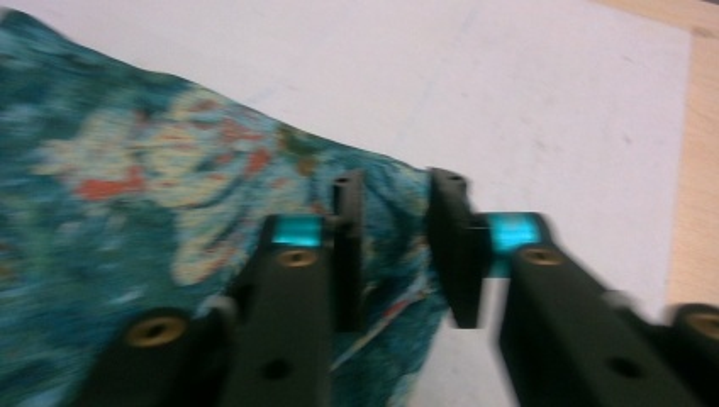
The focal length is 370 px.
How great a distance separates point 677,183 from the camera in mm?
168

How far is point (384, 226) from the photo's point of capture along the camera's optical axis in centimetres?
10.7

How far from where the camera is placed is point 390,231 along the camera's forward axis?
107 millimetres

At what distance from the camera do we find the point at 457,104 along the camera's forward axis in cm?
18.8

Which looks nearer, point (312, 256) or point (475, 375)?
point (312, 256)

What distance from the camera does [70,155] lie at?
138 mm

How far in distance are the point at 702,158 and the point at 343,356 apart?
19.5cm

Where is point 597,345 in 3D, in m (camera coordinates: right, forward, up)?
(0.033, 0.051, -0.020)

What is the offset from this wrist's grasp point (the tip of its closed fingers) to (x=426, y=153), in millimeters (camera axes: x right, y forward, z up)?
(23, 59, 30)

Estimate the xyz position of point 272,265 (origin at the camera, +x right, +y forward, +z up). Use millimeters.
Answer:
(-16, 69, -12)

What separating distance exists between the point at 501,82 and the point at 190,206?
16.6 centimetres

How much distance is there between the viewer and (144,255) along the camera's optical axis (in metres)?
0.125

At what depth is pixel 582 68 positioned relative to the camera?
0.206 m

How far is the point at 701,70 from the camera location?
211 millimetres

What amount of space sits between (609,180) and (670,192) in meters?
0.027

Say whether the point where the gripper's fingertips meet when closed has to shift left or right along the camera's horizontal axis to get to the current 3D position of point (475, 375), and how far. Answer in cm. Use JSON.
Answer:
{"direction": "right", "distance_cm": 3.1}

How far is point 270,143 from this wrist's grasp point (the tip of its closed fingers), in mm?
58

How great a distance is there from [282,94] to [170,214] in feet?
0.286

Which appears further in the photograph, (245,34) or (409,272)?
(245,34)

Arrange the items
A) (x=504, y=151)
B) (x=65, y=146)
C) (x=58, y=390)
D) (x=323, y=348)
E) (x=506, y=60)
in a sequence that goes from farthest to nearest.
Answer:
(x=506, y=60) → (x=504, y=151) → (x=65, y=146) → (x=58, y=390) → (x=323, y=348)

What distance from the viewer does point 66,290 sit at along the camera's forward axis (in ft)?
0.393

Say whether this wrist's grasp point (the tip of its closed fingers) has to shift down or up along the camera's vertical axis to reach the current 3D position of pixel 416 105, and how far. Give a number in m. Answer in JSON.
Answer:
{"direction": "up", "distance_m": 0.056}

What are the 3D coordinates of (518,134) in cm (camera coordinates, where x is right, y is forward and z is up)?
(7.8, 17.9, 3.3)

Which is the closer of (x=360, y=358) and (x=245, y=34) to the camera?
(x=360, y=358)

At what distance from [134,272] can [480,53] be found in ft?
0.657

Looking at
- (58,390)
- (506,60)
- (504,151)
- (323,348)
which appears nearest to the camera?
(323,348)

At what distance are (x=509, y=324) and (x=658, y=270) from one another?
120 millimetres
